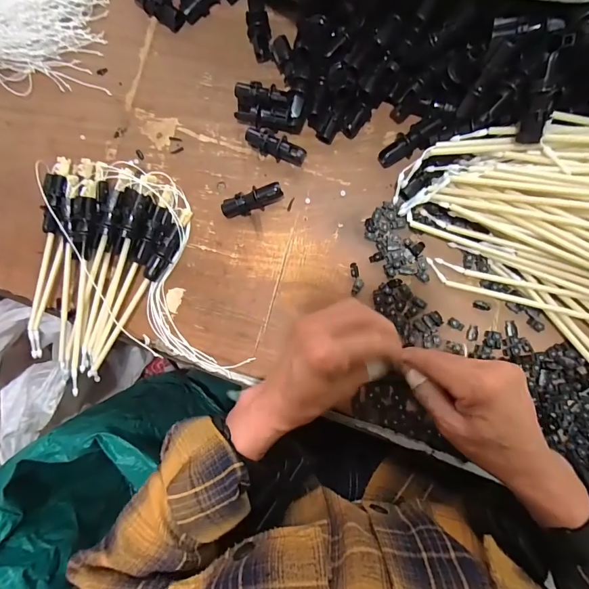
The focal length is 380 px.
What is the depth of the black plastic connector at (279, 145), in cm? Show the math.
Edges: (245, 132), (304, 159)
Actual span: about 7.0 cm
Span in pixels = sqrt((304 - 245)^2 + (159 - 132)^2) = 65 px
Depth = focal length * actual span / span in pixels = 380 * 7.0 / 65 = 40.9 cm
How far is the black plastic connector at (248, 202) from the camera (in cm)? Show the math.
Edges: (222, 214), (281, 188)
Actual span: about 6.9 cm
Span in pixels = sqrt((281 - 222)^2 + (214 - 188)^2) = 64 px
Depth = focal length * actual span / span in pixels = 380 * 6.9 / 64 = 41.0 cm
